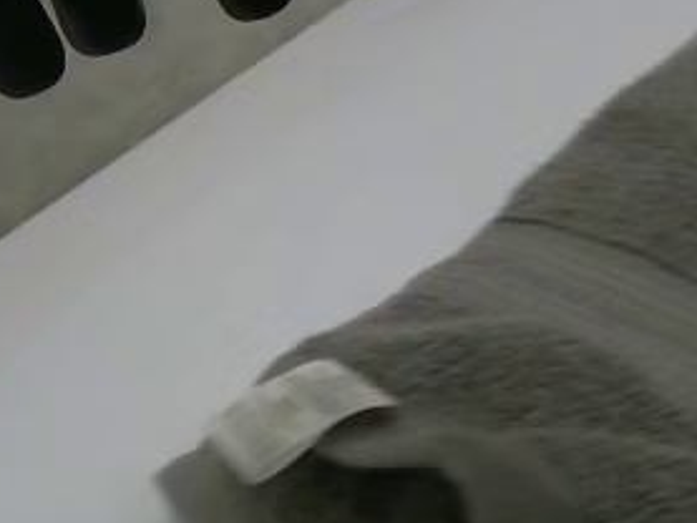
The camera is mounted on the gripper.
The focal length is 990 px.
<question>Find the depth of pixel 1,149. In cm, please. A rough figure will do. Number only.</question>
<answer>65</answer>
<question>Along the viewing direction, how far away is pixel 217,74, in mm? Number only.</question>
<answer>739</answer>
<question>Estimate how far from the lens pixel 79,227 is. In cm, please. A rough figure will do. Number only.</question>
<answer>61</answer>
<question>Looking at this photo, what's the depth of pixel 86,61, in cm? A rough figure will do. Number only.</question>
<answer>68</answer>
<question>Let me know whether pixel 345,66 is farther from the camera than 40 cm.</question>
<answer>Yes</answer>
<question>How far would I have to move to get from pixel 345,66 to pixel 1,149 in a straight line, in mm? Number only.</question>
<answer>231</answer>
